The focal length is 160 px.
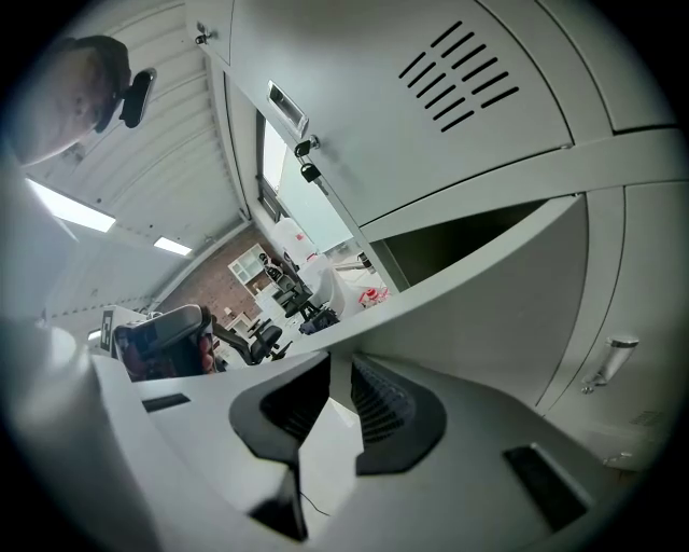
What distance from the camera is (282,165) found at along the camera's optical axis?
1.79 metres

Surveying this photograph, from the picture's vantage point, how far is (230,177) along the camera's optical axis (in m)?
2.32

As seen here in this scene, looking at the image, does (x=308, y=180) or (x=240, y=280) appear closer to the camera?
(x=308, y=180)

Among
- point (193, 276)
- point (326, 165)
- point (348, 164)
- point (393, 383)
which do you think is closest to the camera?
point (393, 383)

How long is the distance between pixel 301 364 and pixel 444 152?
0.598 ft

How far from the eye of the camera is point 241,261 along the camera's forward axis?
387.9cm

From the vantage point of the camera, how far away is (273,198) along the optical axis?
107.27 inches

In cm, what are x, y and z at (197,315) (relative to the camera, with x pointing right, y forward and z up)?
(-15.4, 13.2, -4.5)

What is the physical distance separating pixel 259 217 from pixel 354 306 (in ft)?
11.21

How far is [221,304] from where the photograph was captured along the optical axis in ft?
12.04

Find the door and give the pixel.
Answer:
(475,258)

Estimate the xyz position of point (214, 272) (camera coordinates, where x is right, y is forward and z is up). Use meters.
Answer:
(-3.438, 3.614, -0.017)

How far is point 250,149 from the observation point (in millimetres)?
1782

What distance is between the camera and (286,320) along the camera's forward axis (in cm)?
336.2

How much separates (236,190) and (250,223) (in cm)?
134.7

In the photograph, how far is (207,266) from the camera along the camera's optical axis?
11.586 feet

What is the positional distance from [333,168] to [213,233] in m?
4.84
